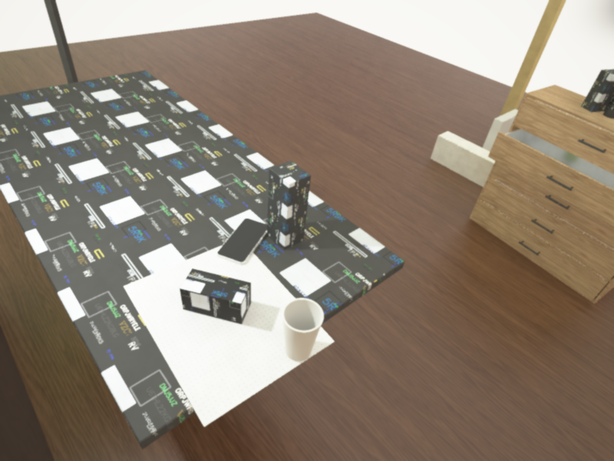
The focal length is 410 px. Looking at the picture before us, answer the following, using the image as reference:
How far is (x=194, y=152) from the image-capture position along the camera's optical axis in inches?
52.00

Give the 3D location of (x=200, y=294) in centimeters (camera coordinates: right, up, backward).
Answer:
(-20.9, -12.6, -80.5)

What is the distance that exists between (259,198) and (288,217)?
0.797 ft

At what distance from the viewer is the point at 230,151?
1.34 m

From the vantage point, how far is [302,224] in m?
1.00

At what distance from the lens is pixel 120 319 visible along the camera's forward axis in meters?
0.82

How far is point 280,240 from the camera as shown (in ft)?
3.32

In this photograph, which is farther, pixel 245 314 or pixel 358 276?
pixel 358 276

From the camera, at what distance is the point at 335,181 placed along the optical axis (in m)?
2.82

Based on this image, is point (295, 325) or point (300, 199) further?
point (300, 199)

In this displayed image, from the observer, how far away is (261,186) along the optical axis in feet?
3.98

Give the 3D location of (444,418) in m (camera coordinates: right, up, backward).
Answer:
(0.548, -0.746, -1.625)

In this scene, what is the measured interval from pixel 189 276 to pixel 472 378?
144.6 cm

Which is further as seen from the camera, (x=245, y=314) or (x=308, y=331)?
(x=245, y=314)

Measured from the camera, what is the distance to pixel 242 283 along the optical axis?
0.83 metres

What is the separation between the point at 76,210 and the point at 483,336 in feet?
5.83

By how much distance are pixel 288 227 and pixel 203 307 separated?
0.27m

